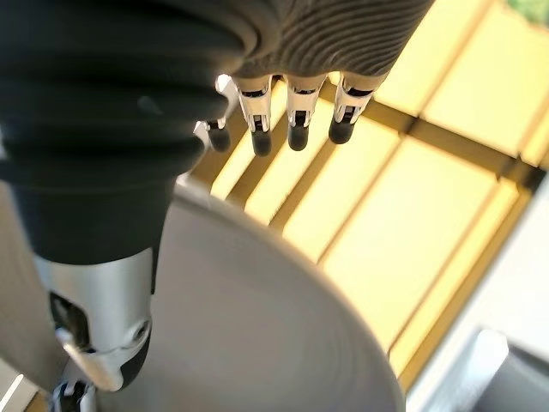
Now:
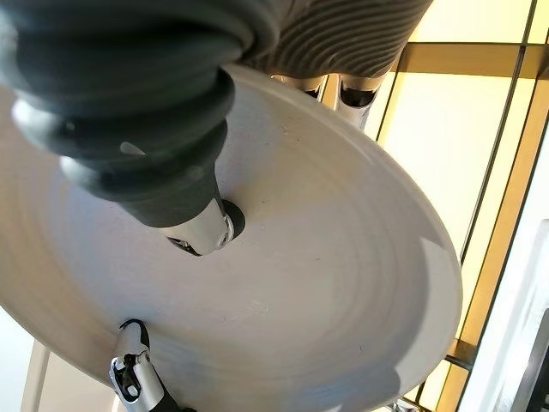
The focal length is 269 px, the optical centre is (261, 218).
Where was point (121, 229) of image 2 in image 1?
hidden
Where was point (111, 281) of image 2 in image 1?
hidden
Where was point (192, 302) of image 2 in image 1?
hidden
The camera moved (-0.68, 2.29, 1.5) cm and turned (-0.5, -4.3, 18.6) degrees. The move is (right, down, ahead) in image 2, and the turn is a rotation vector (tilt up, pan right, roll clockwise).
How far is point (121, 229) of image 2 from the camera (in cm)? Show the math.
Same point in image 1: hidden, so can't triangulate
Estimated depth: about 15.1 cm
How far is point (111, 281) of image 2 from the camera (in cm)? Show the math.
Same point in image 1: hidden, so can't triangulate
Estimated depth: about 16.9 cm
